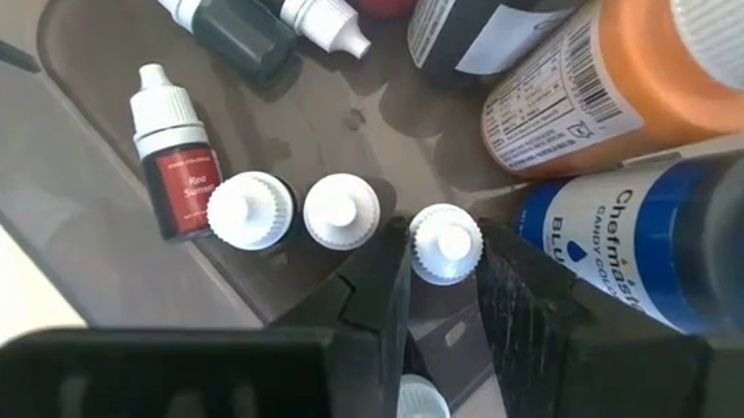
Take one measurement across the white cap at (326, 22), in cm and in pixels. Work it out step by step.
Physical size: about 1.5 cm
Edge pixels: (311, 40), (346, 1)
Size in the image = sqrt((346 - 311)^2 + (40 - 1)^2) = 52 px
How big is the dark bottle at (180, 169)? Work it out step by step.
Physical size: about 5.0 cm
Edge pixels: (152, 65), (199, 236)
Size in the image = sqrt((199 - 152)^2 + (236 - 65)^2) = 177 px
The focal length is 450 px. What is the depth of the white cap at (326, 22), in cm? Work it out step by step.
Depth = focal length * physical size / size in the image = 450 * 1.5 / 52 = 13.0 cm
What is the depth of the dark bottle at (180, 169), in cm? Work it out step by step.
Depth = focal length * physical size / size in the image = 450 * 5.0 / 177 = 12.7 cm
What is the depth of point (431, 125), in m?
0.14
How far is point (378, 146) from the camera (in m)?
0.14
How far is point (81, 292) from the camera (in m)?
0.13
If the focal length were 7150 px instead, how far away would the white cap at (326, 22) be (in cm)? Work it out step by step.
Depth = focal length * physical size / size in the image = 7150 * 1.5 / 52 = 206.2 cm
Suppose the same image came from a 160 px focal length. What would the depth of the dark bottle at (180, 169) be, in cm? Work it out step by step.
Depth = focal length * physical size / size in the image = 160 * 5.0 / 177 = 4.5 cm
